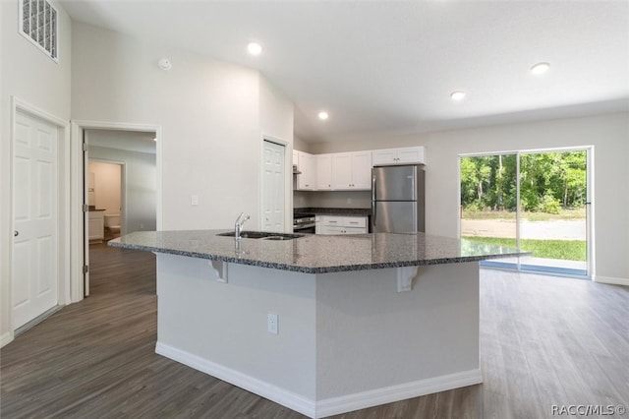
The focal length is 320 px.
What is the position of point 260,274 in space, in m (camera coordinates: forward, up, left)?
(1.86, -0.38, 0.31)

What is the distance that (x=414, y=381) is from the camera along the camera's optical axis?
1855 millimetres

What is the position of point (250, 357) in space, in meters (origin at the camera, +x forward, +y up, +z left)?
(1.93, -0.89, 0.39)

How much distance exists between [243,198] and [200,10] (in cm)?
203

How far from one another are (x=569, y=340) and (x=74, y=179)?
4880 mm

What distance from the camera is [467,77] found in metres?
3.74

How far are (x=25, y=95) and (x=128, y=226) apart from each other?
238 inches

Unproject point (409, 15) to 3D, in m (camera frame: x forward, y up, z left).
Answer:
(2.91, 1.76, -0.86)

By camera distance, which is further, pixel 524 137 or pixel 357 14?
pixel 524 137

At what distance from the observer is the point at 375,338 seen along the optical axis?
179 centimetres

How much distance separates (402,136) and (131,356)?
497 cm

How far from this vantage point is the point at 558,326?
288cm

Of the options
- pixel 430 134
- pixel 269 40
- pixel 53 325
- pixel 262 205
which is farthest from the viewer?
pixel 430 134

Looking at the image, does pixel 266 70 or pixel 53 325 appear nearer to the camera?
pixel 53 325

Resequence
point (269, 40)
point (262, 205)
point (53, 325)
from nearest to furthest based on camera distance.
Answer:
point (53, 325)
point (269, 40)
point (262, 205)

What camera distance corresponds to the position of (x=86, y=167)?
3611 millimetres

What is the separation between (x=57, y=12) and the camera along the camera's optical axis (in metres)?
3.12

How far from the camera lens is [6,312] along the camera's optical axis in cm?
252

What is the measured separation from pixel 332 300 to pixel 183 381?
1.12 meters

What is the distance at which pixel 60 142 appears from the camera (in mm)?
3318

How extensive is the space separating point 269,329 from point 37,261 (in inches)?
105

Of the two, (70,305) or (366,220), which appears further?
(366,220)

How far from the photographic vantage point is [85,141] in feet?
11.9
